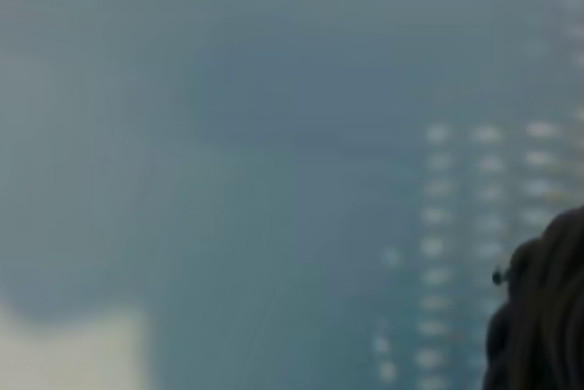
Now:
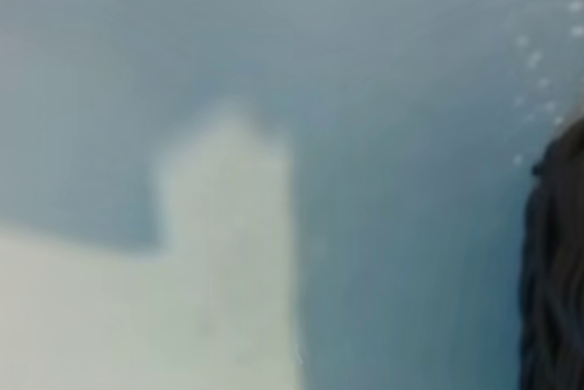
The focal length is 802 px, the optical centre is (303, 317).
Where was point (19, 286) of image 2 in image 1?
out of view
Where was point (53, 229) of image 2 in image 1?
out of view
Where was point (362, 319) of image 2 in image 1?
out of view
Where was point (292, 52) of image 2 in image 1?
out of view
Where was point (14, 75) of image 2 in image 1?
out of view
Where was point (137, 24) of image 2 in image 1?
out of view
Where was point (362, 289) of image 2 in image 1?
out of view
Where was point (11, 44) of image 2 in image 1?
out of view
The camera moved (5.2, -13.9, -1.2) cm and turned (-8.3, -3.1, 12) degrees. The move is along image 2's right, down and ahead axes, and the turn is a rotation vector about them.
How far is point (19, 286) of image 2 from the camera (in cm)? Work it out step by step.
In image 1: out of view, so can't triangulate
Depth: about 14.8 cm
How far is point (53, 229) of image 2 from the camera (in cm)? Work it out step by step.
In image 1: out of view, so can't triangulate
Depth: about 14.8 cm
